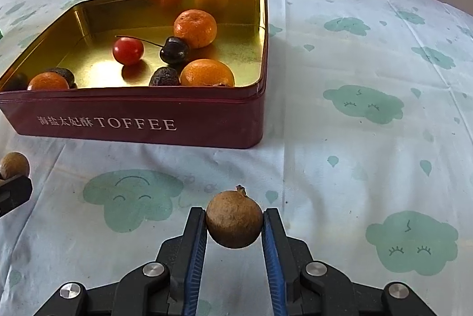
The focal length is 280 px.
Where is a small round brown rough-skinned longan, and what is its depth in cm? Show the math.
Position in the image: (233, 217)
Edge pixels: (214, 196), (252, 242)
Size in pixels = √((252 - 214)² + (242 - 196)²) = 60 px
Actual size ≈ 2.5 cm
Depth = focal length × actual size / size in pixels = 280 × 2.5 / 60 = 11.7 cm
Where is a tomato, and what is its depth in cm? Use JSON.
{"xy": [127, 51], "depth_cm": 24.0}
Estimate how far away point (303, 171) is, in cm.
17.5
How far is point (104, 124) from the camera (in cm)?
18.1
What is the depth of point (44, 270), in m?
0.132
